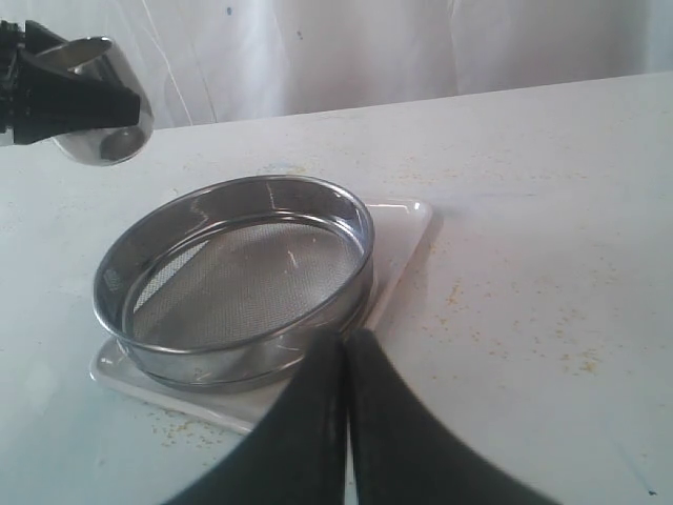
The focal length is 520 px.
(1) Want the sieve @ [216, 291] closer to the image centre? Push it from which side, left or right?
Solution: Left
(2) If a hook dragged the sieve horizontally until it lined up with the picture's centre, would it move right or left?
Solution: Right
